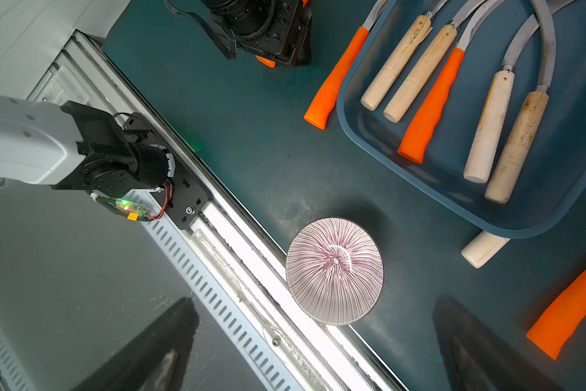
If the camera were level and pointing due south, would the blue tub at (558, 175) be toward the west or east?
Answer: West.
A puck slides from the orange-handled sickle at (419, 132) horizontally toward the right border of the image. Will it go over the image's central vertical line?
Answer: No.
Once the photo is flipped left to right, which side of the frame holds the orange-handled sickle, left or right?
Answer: Left.
